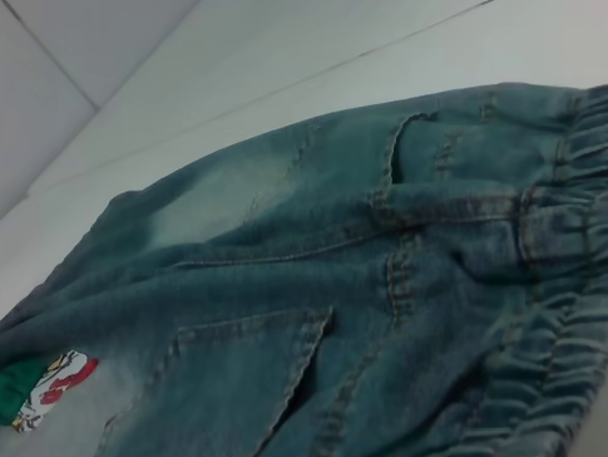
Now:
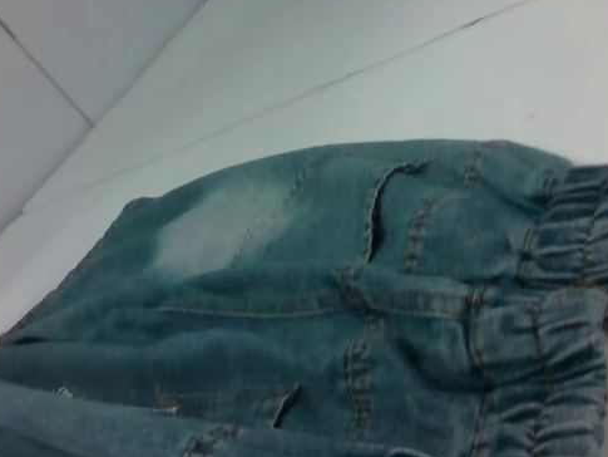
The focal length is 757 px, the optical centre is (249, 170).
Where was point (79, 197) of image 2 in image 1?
[84, 178]
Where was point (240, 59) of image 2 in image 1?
[247, 40]
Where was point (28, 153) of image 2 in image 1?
[33, 137]
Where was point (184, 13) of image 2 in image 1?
[191, 0]
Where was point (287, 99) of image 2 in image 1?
[295, 74]
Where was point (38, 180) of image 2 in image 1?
[42, 163]
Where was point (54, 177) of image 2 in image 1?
[59, 161]
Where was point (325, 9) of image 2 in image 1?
out of view
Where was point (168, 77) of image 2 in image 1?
[174, 61]
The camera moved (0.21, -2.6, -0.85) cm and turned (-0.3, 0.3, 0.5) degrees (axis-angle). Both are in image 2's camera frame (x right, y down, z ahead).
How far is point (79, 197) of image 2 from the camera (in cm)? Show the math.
In image 1: (84, 178)
Lens distortion: small
With the camera's turn undone = (84, 178) rotated by (0.3, -0.3, -0.5) degrees = (80, 176)
Parallax in y = 176 - 197 = -21 px
Pixels from centre = 176 - 170 = 6 px
Depth = (focal length * move down - pixels from centre * move ahead) / parallax = (757 * (-2.6) - 6 * (-0.85)) / (-21) = (-1968.2 - (-5.1)) / (-21) = -1963.1 / (-21) = 93.5 cm
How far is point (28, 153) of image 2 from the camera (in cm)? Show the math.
In image 1: (33, 137)
Lens distortion: small
With the camera's turn undone = (33, 137) rotated by (0.3, -0.3, -0.5) degrees = (28, 135)
Parallax in y = 135 - 153 = -18 px
Pixels from centre = 135 - 170 = -35 px
Depth = (focal length * move down - pixels from centre * move ahead) / parallax = (757 * (-2.6) - (-35) * (-0.85)) / (-18) = (-1968.2 - 29.75) / (-18) = -1997.95 / (-18) = 111.0 cm
